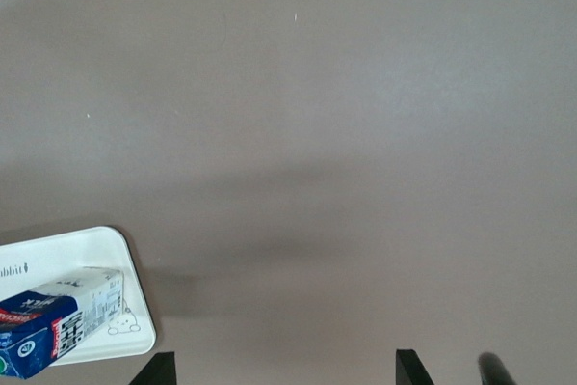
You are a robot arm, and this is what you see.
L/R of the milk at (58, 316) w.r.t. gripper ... left
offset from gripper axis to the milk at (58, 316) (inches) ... 11.5 to the left / 3.5 down
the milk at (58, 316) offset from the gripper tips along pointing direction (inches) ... 10.9
